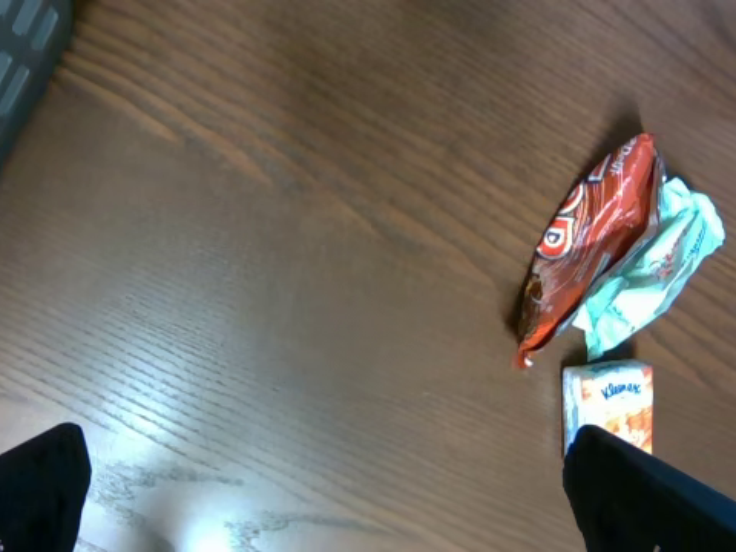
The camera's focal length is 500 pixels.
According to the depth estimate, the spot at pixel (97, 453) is 29.9cm from the camera.
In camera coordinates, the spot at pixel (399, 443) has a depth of 33.9cm.
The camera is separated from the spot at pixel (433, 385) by 34.0cm.
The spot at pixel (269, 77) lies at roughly 30.2cm from the camera.
